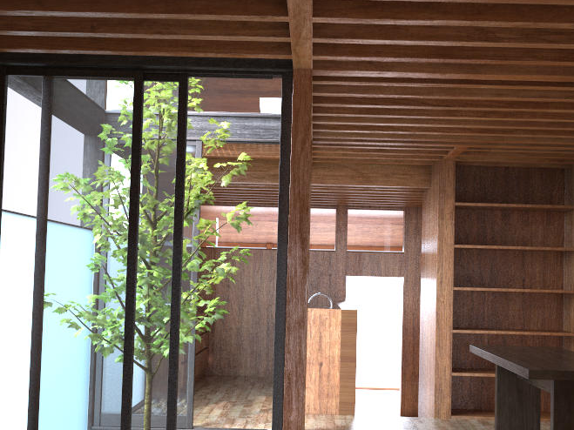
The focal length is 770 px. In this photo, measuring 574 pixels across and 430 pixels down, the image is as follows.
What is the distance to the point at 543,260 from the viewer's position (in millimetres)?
7198

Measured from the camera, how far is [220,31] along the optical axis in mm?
3538

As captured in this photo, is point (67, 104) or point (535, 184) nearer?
point (67, 104)

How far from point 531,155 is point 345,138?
1.74m

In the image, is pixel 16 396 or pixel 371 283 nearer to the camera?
pixel 16 396

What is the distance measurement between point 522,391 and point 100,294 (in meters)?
3.45

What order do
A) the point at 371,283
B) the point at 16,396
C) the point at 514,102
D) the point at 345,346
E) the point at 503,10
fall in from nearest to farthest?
the point at 503,10 < the point at 16,396 < the point at 514,102 < the point at 345,346 < the point at 371,283

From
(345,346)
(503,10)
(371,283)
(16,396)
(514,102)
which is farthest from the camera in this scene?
(371,283)

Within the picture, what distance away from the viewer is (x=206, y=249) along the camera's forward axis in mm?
9440

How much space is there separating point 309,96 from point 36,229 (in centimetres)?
159

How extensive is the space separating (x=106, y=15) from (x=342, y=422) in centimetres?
424

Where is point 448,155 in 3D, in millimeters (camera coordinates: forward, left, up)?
(6626, -1386, 512)

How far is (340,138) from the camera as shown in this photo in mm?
6136

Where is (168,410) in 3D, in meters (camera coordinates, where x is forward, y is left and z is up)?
(4.00, 0.61, -1.02)

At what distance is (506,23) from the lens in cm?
323

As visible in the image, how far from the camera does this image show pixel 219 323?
30.7 ft

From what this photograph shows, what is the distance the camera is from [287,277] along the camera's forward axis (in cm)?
397

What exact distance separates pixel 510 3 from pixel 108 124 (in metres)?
2.10

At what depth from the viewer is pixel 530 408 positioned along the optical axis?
584 centimetres

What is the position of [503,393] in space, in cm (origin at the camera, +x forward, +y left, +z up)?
(586, -167, -137)

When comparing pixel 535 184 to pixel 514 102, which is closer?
pixel 514 102

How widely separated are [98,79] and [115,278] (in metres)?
1.05

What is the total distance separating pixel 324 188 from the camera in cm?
788
